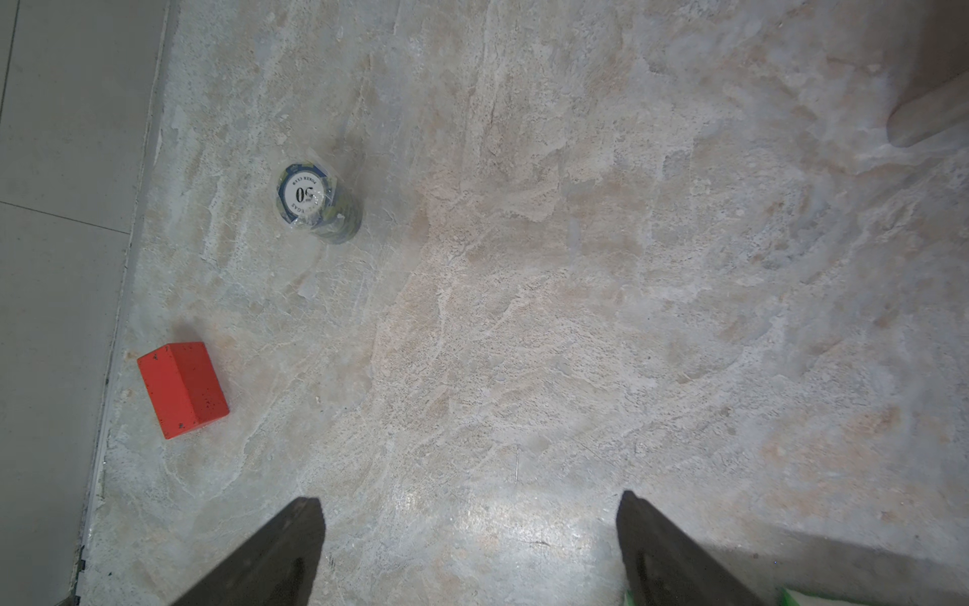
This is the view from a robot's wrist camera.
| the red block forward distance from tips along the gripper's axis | 13 cm. |
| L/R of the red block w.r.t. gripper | Left. |
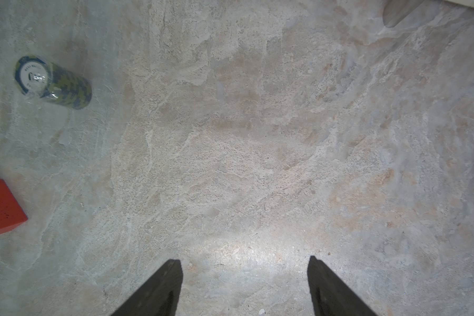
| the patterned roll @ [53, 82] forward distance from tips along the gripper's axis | 13 cm. |
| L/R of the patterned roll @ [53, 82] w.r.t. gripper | Left. |
